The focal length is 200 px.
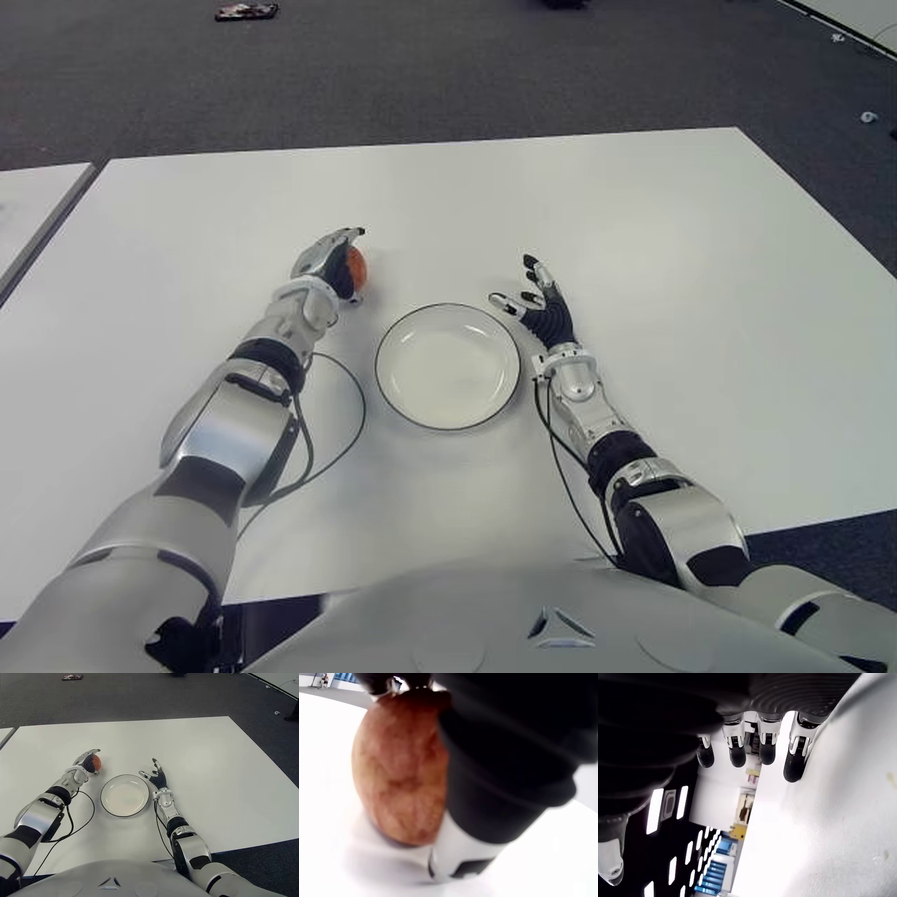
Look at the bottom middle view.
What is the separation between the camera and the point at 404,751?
8.9cm
